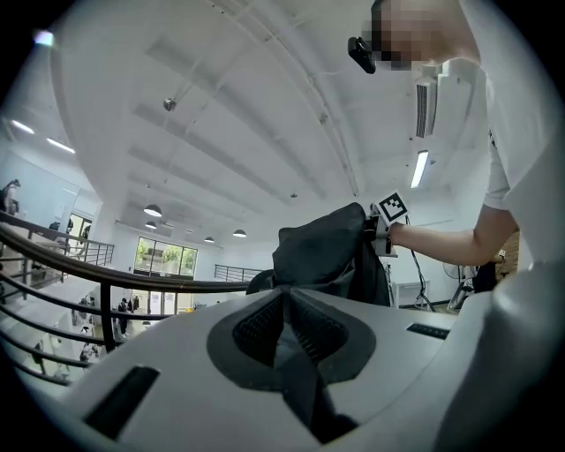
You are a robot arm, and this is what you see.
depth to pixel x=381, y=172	3.05m
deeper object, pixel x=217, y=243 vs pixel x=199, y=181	pixel x=217, y=243
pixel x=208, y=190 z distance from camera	4.20m
